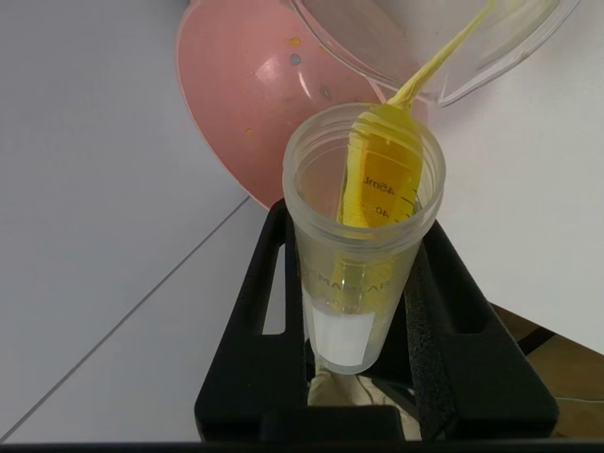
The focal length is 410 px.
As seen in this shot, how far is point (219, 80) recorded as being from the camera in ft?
0.816

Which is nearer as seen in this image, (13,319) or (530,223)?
(530,223)

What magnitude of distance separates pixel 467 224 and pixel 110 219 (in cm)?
26.6

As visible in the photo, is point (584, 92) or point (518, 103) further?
point (518, 103)

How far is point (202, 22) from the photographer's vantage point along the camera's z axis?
0.665 feet

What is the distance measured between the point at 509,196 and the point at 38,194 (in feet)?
0.976

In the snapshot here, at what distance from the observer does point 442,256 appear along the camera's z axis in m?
0.096

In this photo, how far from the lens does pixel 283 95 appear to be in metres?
0.270

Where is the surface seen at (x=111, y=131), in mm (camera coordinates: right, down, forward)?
(-132, -66, 285)

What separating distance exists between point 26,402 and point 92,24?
282 millimetres

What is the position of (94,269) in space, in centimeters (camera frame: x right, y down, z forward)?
(-16.1, 3.4, 32.1)

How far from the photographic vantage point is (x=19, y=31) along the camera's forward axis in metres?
0.220

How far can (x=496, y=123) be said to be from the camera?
219mm

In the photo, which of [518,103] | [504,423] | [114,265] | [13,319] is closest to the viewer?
[504,423]

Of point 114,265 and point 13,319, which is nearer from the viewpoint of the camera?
point 13,319

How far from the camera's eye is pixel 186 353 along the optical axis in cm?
46.7

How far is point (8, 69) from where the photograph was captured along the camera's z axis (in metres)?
0.222

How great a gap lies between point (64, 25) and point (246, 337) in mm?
243

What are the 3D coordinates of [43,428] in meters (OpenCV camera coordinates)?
(-0.214, 0.167, 0.342)

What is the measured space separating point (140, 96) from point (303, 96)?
0.388 ft

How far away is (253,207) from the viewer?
45.9 centimetres

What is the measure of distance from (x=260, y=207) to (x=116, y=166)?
0.637 feet

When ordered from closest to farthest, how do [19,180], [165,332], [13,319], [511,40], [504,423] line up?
[504,423] < [511,40] < [19,180] < [13,319] < [165,332]
